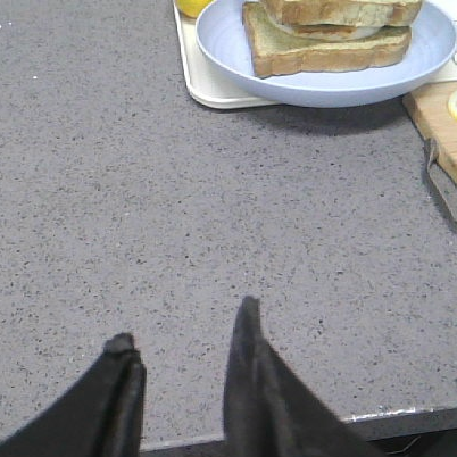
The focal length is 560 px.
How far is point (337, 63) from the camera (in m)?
0.471
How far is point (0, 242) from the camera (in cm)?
39.5
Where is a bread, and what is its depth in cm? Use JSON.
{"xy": [280, 53], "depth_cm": 46.5}
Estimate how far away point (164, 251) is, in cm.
38.8
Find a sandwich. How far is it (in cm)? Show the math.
Position in the image: (296, 36)
Opposite edges: (248, 38), (409, 38)
Apparent size = 409 - 248 = 161 px
Actual size: about 13.6 cm
Distance from the camera = focal length * actual size / apparent size = 560 * 13.6 / 161 = 47.3 cm
